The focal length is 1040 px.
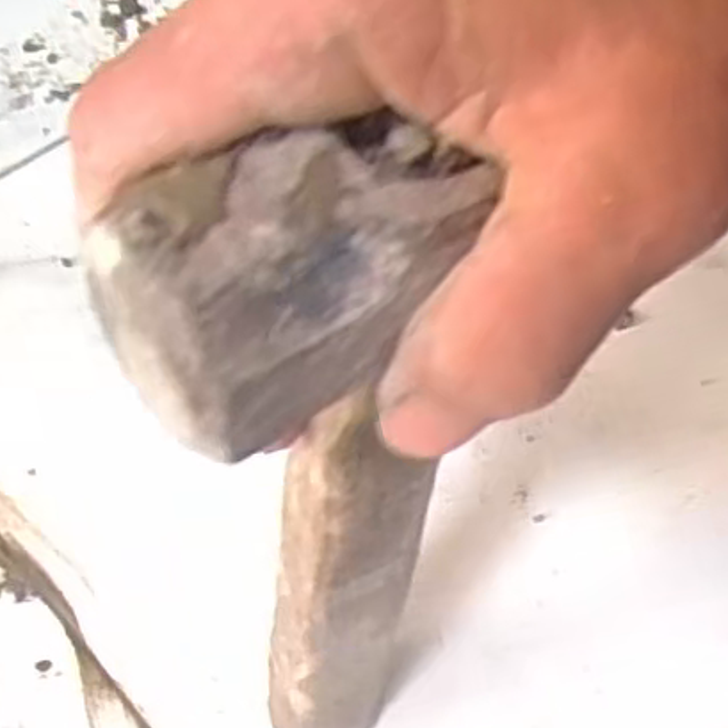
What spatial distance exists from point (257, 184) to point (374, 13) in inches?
1.12

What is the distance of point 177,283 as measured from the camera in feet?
0.43

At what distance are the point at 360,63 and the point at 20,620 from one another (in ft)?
1.03

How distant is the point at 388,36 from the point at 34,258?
0.38m

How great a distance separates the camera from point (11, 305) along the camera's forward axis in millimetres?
464

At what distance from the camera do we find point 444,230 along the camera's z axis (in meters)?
0.14

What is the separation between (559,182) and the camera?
129mm

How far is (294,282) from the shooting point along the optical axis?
13.7 centimetres

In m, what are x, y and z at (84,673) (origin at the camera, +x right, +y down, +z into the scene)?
(-0.098, 0.109, 0.378)

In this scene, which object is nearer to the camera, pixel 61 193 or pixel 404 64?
pixel 404 64

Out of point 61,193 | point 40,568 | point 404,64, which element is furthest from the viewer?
point 61,193

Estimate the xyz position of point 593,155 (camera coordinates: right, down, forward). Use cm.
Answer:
(2.8, -2.6, 12.6)

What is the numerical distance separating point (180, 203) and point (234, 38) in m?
0.02

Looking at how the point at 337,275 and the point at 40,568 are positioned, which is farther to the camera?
the point at 40,568

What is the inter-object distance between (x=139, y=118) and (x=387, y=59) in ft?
0.11

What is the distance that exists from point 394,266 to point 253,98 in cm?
2.9

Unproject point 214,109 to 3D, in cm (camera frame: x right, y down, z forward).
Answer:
(-2.0, -3.4, 13.8)

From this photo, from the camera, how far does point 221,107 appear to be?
13.8 cm

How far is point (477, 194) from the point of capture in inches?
5.63

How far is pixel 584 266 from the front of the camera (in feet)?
0.43

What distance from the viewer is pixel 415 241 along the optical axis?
0.14 metres

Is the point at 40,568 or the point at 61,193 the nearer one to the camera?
the point at 40,568

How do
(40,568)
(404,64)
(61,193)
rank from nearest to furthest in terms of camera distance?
(404,64), (40,568), (61,193)
